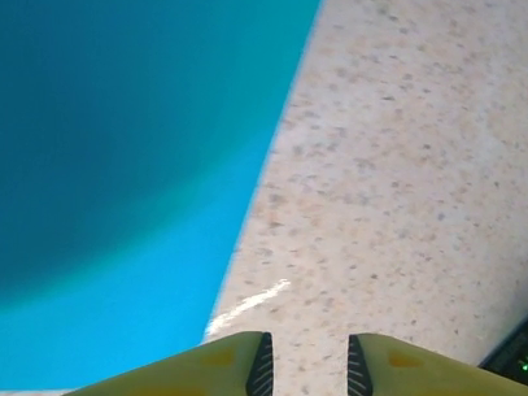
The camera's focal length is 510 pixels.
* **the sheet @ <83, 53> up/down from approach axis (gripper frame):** up by 5 cm
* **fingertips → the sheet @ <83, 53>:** 7 cm
